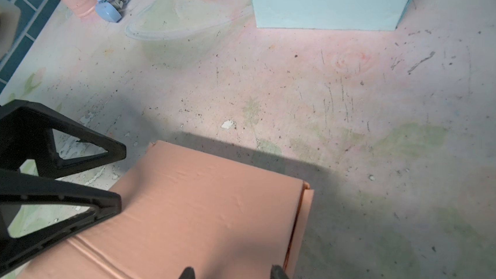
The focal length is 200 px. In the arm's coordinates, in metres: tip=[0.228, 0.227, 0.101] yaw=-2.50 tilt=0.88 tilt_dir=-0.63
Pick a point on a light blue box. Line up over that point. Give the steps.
Light blue box: at (306, 5)
Going straight down, the gripper lands at: (234, 273)
Offset right in the picture ≈ 0.068 m
Offset up in the picture ≈ 0.235 m
Picture right, in the arm's axes = (cos(yaw), sin(yaw)) = (cos(-2.50), sin(-2.50)) = (-0.801, -0.598)
Picture up, in the arm's axes = (-sin(yaw), cos(yaw)) = (0.598, -0.801)
Move = offset right × picture right + offset up × picture up = 0.068 × (-0.801, -0.598) + 0.235 × (0.598, -0.801) = (0.086, -0.229) m
Goal = tip + move = (0.228, 0.227) + (0.086, -0.229) = (0.314, -0.002) m
Length of the move = √(0.086² + (-0.229)²) = 0.245 m
Already lined up (within 0.02 m)? 0.245 ≥ 0.02, so no
